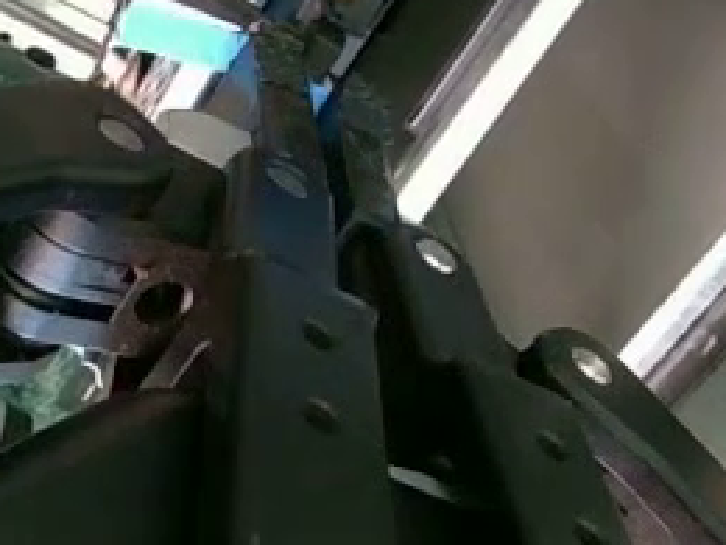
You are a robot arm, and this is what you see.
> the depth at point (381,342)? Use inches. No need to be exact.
5
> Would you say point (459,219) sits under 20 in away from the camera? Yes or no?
yes
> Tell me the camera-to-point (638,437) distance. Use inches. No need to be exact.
4
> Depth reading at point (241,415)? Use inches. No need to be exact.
3
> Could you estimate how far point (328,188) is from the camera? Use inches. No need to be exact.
5
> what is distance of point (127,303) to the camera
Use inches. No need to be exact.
4
